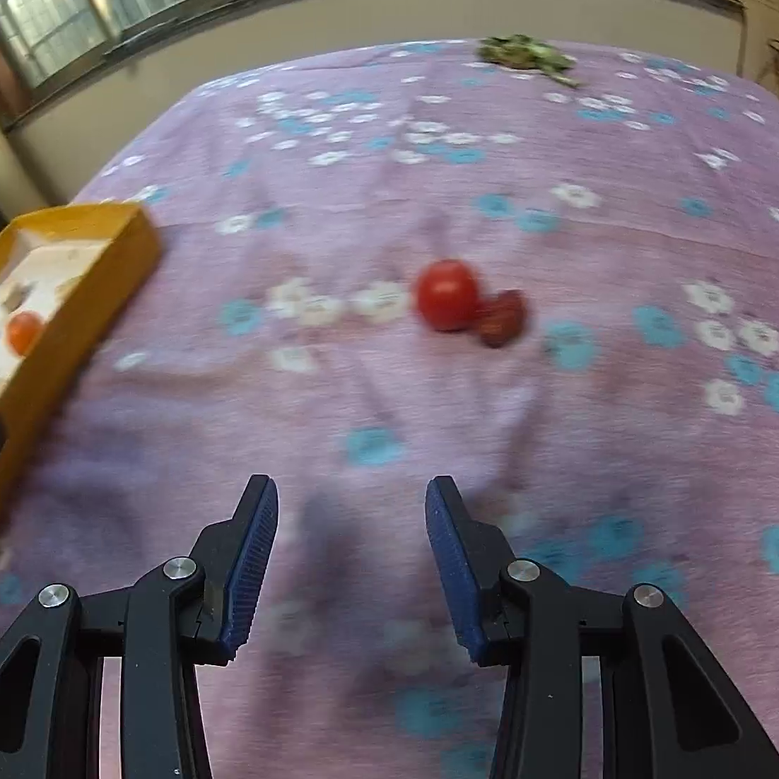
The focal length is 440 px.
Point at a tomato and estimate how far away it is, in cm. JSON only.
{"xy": [446, 286], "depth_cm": 16.6}
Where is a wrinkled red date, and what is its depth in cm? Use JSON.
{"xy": [500, 319], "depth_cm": 16.4}
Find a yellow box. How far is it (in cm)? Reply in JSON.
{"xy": [124, 264], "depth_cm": 25.1}
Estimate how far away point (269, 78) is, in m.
0.444
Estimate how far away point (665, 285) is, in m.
0.169
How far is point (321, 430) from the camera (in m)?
0.171
